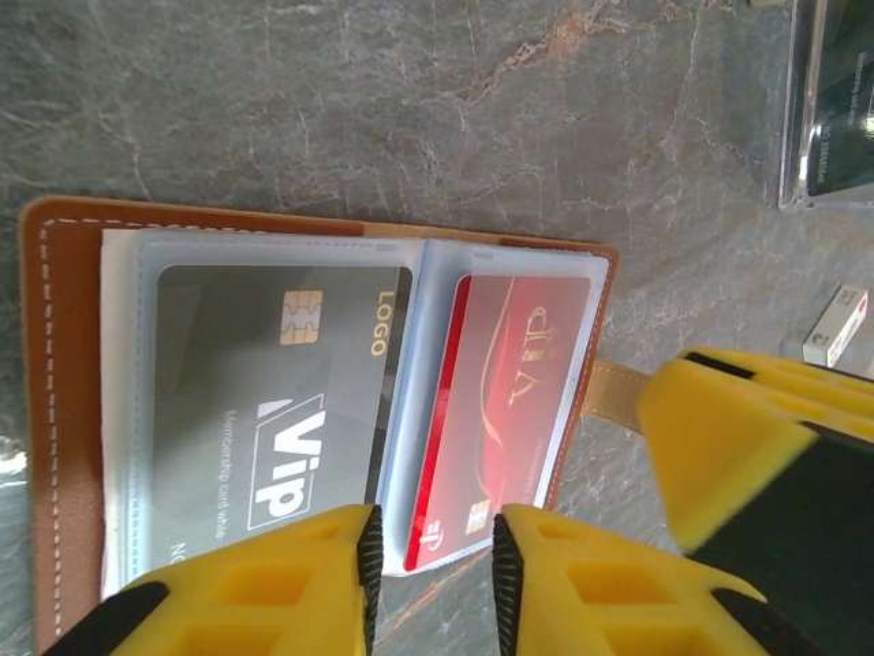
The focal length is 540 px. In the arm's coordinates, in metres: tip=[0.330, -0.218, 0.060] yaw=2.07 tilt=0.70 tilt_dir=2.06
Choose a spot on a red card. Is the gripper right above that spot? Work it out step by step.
Red card: pixel (499, 410)
Where the gripper would land: (330, 430)
Error right in the image: about 0.051 m
Error up in the image: about -0.017 m (as if seen from straight overhead; perspective puts the point's pixel above the landing spot)
Image right, in the arm's axes = (cos(yaw), sin(yaw)) = (cos(2.07), sin(2.07)) = (-0.479, 0.878)
Image up, in the arm's axes = (-sin(yaw), cos(yaw)) = (-0.878, -0.479)
Move = error right * image right + error up * image up = 0.051 * (-0.479, 0.878) + (-0.017) * (-0.878, -0.479) = (-0.010, 0.053) m
New position = tip + move = (0.330, -0.218) + (-0.010, 0.053) = (0.320, -0.165) m
Distance to move = sqrt((-0.010)^2 + 0.053^2) = 0.054 m
Lined up (within 0.02 m)? 0.054 >= 0.02, so no
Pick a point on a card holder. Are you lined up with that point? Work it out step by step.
Card holder: pixel (62, 410)
Where the gripper would land: (330, 430)
Error right in the image: about -0.044 m
Error up in the image: about 0.022 m
Image right, in the arm's axes = (cos(yaw), sin(yaw)) = (cos(2.07), sin(2.07)) = (-0.479, 0.878)
Image up, in the arm's axes = (-sin(yaw), cos(yaw)) = (-0.878, -0.479)
Move = error right * image right + error up * image up = -0.044 * (-0.479, 0.878) + 0.022 * (-0.878, -0.479) = (0.002, -0.049) m
New position = tip + move = (0.330, -0.218) + (0.002, -0.049) = (0.332, -0.267) m
Distance to move = sqrt(0.002^2 + (-0.049)^2) = 0.049 m
Lined up (within 0.02 m)? 0.049 >= 0.02, so no
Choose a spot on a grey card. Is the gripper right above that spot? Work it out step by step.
Grey card: pixel (273, 397)
Where the gripper would land: (330, 430)
Error right in the image: about -0.011 m
Error up in the image: about 0.014 m
Image right, in the arm's axes = (cos(yaw), sin(yaw)) = (cos(2.07), sin(2.07)) = (-0.479, 0.878)
Image up, in the arm's axes = (-sin(yaw), cos(yaw)) = (-0.878, -0.479)
Move = error right * image right + error up * image up = -0.011 * (-0.479, 0.878) + 0.014 * (-0.878, -0.479) = (-0.007, -0.016) m
New position = tip + move = (0.330, -0.218) + (-0.007, -0.016) = (0.323, -0.234) m
Distance to move = sqrt((-0.007)^2 + (-0.016)^2) = 0.017 m
Lined up (within 0.02 m)? 0.017 < 0.02, so yes
